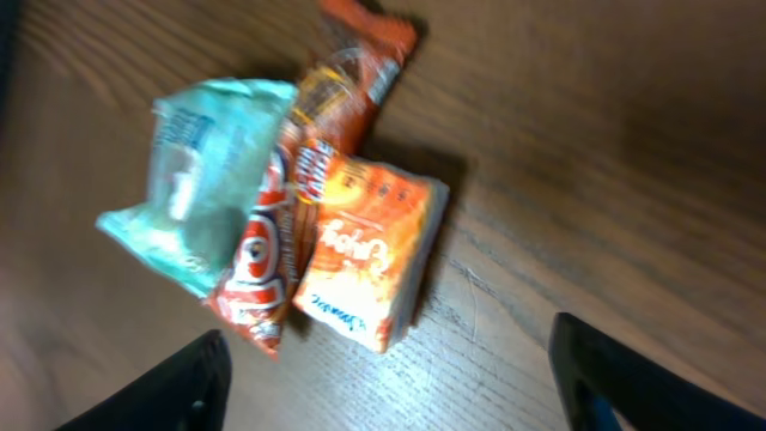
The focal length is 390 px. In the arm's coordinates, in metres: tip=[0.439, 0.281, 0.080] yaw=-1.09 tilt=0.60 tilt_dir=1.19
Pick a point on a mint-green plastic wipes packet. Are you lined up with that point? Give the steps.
Mint-green plastic wipes packet: pixel (219, 120)
Where the gripper would land, going straight down: (458, 295)
Offset right in the picture ~ -0.105 m
Offset up in the picture ~ 0.081 m
Picture right, in the arm's axes = (cos(yaw), sin(yaw)) = (cos(-1.09), sin(-1.09)) = (0.462, -0.887)
Picture up, in the arm's axes = (-sin(yaw), cos(yaw)) = (0.887, 0.462)
Move = offset right * picture right + offset up * picture up = -0.105 * (0.462, -0.887) + 0.081 * (0.887, 0.462) = (0.023, 0.131) m
New position = tip + move = (0.439, 0.281) + (0.023, 0.131) = (0.462, 0.412) m
Length of the move = sqrt(0.023**2 + 0.131**2) = 0.133 m
Lined up (within 0.02 m)? 0.133 >= 0.02, so no
